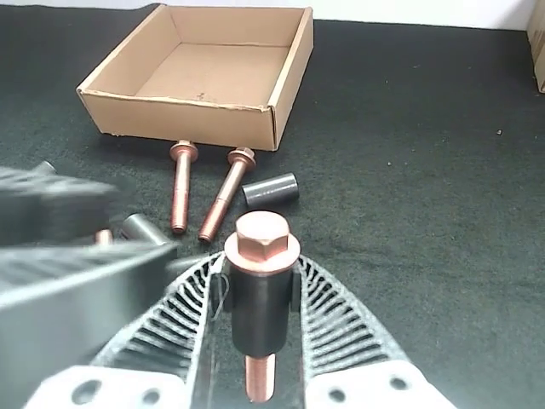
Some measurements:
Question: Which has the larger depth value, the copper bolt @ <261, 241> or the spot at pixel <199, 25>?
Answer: spot at pixel <199, 25>

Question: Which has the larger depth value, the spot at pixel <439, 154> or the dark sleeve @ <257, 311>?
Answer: spot at pixel <439, 154>

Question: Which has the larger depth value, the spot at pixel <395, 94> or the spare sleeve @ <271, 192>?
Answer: spot at pixel <395, 94>

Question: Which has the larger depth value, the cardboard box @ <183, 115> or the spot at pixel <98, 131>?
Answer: spot at pixel <98, 131>

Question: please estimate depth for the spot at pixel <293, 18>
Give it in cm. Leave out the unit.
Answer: 37.6

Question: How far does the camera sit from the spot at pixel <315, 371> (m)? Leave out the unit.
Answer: 0.082

